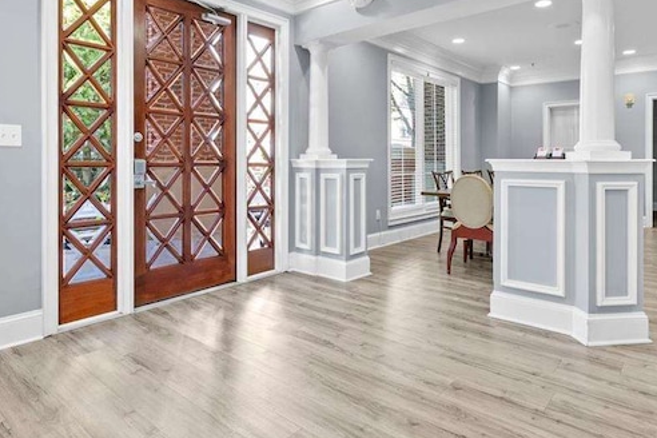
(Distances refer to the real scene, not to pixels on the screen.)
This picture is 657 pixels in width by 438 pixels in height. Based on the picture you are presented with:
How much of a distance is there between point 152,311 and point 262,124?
190 centimetres

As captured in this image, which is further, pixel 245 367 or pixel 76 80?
pixel 76 80

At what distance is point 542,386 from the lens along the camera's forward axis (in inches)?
80.4

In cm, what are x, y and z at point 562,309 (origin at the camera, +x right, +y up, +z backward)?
(152, -58, -269)

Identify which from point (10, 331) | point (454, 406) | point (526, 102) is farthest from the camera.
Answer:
point (526, 102)

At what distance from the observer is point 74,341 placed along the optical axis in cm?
277

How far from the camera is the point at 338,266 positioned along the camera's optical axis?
412 cm

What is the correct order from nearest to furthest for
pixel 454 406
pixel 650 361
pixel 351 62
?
pixel 454 406 → pixel 650 361 → pixel 351 62

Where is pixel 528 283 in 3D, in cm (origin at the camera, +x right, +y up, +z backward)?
(136, -44, -284)

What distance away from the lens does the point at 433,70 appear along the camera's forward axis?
252 inches

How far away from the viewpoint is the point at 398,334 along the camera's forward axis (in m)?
2.75

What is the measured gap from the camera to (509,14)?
463 cm

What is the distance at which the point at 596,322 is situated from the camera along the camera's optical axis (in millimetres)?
2494

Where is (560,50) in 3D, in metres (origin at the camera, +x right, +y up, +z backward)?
(3.46, 2.52, -6.04)

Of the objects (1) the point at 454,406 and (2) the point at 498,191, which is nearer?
(1) the point at 454,406

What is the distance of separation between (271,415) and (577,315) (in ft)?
6.36

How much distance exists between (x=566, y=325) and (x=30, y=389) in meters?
2.98

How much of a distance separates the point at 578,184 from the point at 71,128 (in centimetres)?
329

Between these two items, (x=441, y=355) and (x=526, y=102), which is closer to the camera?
(x=441, y=355)

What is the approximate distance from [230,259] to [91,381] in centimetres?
178

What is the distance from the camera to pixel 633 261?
8.21 ft

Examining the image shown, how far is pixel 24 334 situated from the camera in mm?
2762

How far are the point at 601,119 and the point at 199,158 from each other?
3.00 metres
